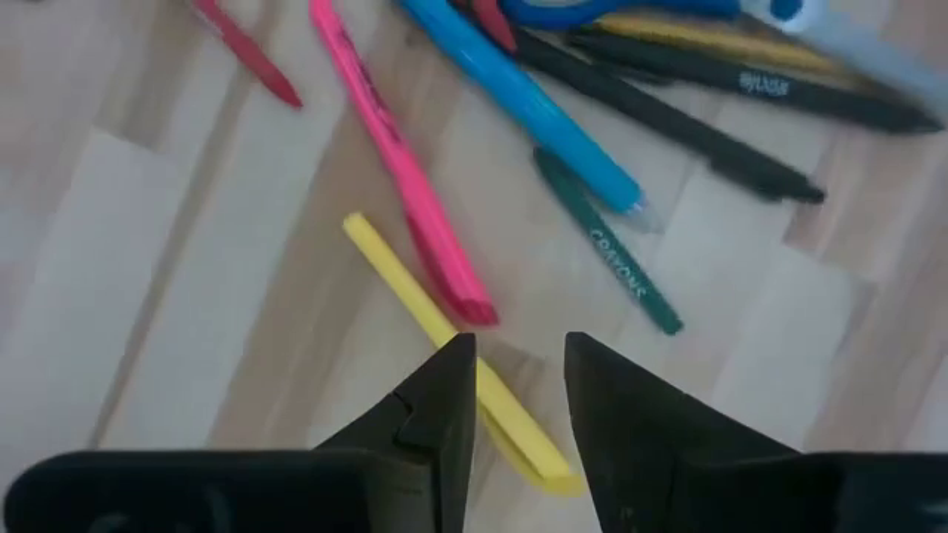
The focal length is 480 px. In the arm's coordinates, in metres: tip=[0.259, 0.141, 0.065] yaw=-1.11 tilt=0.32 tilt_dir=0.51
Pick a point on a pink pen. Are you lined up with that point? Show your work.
Pink pen: at (400, 175)
Going straight down, the gripper lands at: (505, 309)
Offset right in the image: about -0.039 m
Offset up in the image: about 0.050 m
Image right, in the arm's axes = (cos(yaw), sin(yaw)) = (cos(-1.11), sin(-1.11)) = (0.445, -0.896)
Image up, in the arm's axes = (-sin(yaw), cos(yaw)) = (0.896, 0.445)
Move = offset right * image right + offset up * image up = -0.039 * (0.445, -0.896) + 0.050 * (0.896, 0.445) = (0.027, 0.057) m
Target = tip + move = (0.259, 0.141) + (0.027, 0.057) = (0.286, 0.198) m
Length of the move = sqrt(0.027^2 + 0.057^2) = 0.063 m
Lined up (within 0.02 m)? 0.063 >= 0.02, so no
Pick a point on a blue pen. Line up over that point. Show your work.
Blue pen: at (517, 101)
Going straight down, the gripper lands at: (505, 309)
Offset right in the image: about 0.003 m
Offset up in the image: about 0.076 m
Image right, in the arm's axes = (cos(yaw), sin(yaw)) = (cos(-1.11), sin(-1.11)) = (0.445, -0.896)
Image up, in the arm's axes = (-sin(yaw), cos(yaw)) = (0.896, 0.445)
Move = offset right * image right + offset up * image up = 0.003 * (0.445, -0.896) + 0.076 * (0.896, 0.445) = (0.069, 0.031) m
Target = tip + move = (0.259, 0.141) + (0.069, 0.031) = (0.328, 0.172) m
Length of the move = sqrt(0.069^2 + 0.031^2) = 0.076 m
Lined up before moving (within 0.02 m)? 0.076 >= 0.02, so no
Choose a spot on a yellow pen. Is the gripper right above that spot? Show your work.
Yellow pen: at (505, 409)
Going straight down, the gripper lands at: (505, 309)
Offset right in the image: about 0.001 m
Offset up in the image: about -0.039 m
Image right, in the arm's axes = (cos(yaw), sin(yaw)) = (cos(-1.11), sin(-1.11)) = (0.445, -0.896)
Image up, in the arm's axes = (-sin(yaw), cos(yaw)) = (0.896, 0.445)
Move = offset right * image right + offset up * image up = 0.001 * (0.445, -0.896) + (-0.039) * (0.896, 0.445) = (-0.034, -0.018) m
Target = tip + move = (0.259, 0.141) + (-0.034, -0.018) = (0.225, 0.123) m
Length of the move = sqrt((-0.034)^2 + (-0.018)^2) = 0.038 m
Lined up (within 0.02 m)? 0.038 >= 0.02, so no
